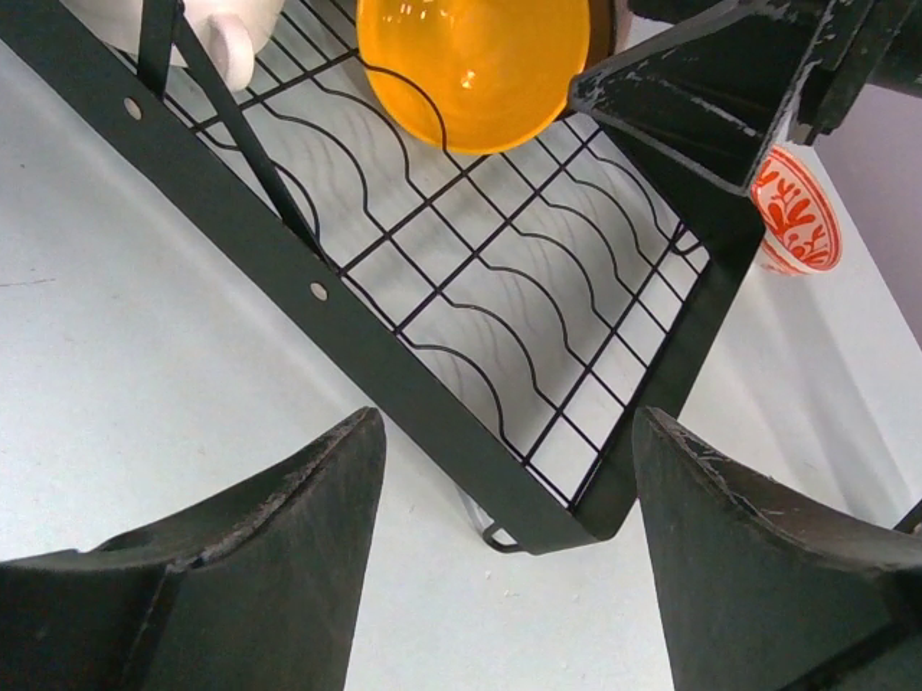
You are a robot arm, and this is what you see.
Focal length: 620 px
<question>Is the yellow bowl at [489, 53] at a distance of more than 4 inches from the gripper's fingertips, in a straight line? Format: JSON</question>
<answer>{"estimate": true}</answer>
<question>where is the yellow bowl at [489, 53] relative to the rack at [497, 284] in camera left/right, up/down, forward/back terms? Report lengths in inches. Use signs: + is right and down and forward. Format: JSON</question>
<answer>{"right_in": -0.2, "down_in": -5.0, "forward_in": 0.1}</answer>
